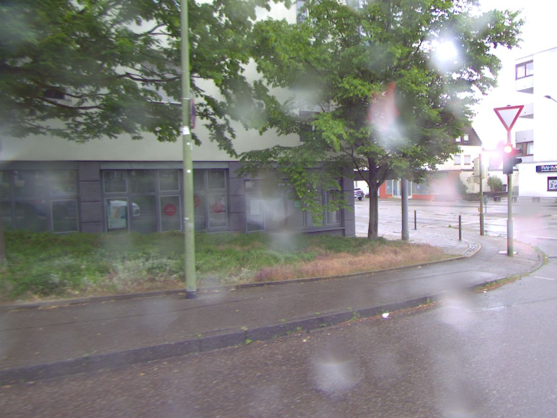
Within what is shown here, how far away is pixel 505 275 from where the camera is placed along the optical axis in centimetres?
806

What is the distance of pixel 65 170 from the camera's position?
11.1 meters

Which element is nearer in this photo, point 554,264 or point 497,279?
point 497,279

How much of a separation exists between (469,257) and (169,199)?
8.42 meters

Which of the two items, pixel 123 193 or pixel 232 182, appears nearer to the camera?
pixel 123 193

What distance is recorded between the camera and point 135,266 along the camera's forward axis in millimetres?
6726

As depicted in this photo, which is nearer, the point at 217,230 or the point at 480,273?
the point at 480,273

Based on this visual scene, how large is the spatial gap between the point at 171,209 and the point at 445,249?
26.2ft

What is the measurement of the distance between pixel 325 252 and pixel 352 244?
3.71 ft

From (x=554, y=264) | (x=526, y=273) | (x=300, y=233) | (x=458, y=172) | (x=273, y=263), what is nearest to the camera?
(x=273, y=263)

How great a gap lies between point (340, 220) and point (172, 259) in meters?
8.58

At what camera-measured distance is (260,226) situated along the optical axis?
43.8ft

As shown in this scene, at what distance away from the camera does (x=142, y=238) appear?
958 centimetres

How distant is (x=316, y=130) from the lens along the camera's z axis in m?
8.71

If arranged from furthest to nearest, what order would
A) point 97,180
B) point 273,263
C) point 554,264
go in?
point 97,180
point 554,264
point 273,263

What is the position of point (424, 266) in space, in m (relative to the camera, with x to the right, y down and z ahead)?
(3.13, 1.19, 8.65)

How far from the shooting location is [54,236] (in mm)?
9712

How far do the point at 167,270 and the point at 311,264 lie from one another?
2.48 meters

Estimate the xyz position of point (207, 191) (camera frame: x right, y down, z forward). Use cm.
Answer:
(-209, -51, 1280)

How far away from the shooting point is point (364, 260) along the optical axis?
27.4 ft

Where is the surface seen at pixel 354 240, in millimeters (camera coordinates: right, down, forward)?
(2080, 838, 11217)

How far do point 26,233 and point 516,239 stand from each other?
48.8 ft

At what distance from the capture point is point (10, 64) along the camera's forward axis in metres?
6.55
